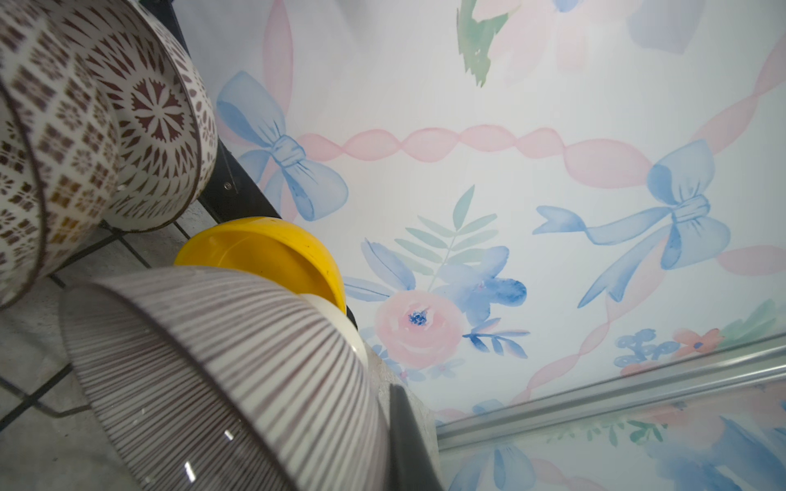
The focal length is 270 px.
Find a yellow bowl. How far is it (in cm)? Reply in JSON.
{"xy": [233, 241], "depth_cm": 17.1}
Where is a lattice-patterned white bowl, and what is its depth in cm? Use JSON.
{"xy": [58, 123], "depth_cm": 7.6}
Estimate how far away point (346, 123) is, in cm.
25.4
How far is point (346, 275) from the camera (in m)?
0.341
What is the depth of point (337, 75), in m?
0.235
